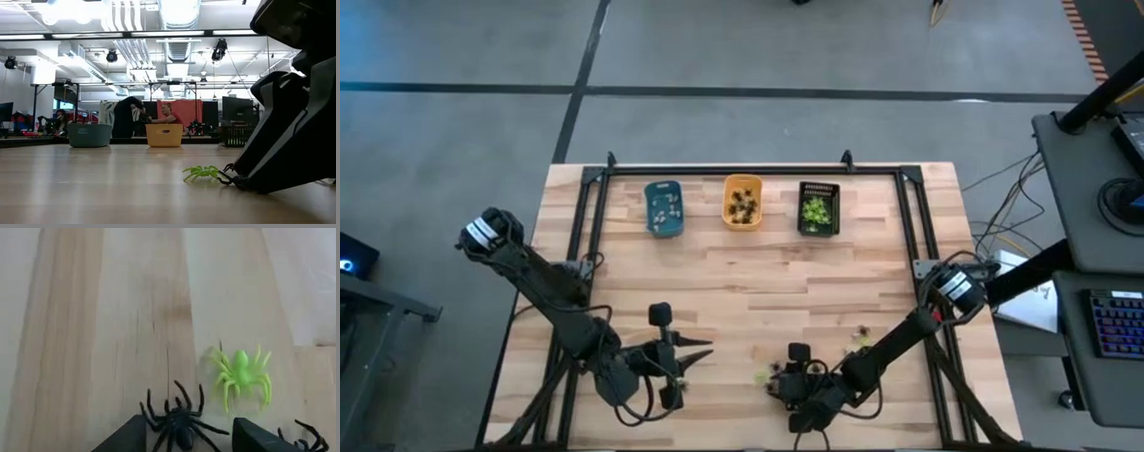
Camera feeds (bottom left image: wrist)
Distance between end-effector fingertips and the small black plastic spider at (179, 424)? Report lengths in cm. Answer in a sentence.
Measured from the fingertips, the small black plastic spider at (179, 424) is 0.8cm away.

